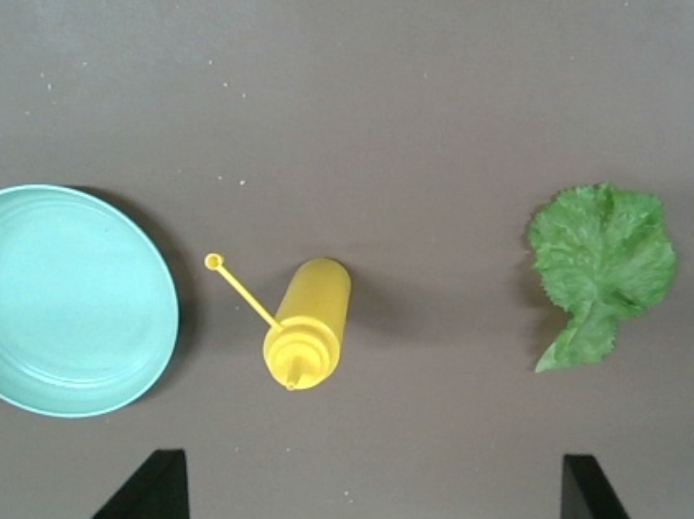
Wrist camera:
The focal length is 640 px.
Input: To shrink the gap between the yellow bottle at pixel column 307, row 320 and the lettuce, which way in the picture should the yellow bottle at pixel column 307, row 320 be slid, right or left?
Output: right
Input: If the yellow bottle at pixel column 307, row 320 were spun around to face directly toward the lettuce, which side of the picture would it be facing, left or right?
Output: right
